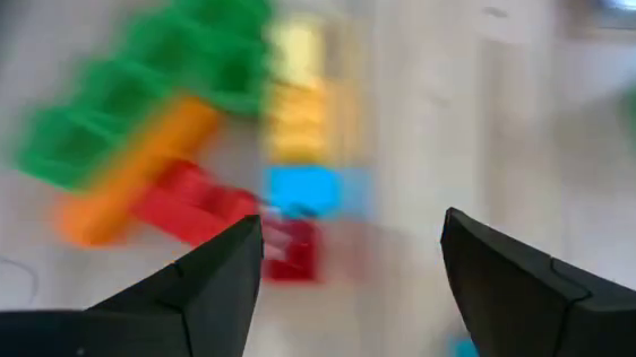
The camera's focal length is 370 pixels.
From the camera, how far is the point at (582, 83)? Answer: approximately 24 centimeters
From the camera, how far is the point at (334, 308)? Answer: approximately 21 centimeters
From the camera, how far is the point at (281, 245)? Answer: approximately 19 centimeters
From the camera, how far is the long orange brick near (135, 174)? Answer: approximately 19 centimeters
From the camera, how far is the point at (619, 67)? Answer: approximately 24 centimeters
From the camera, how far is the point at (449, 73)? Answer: approximately 24 centimeters
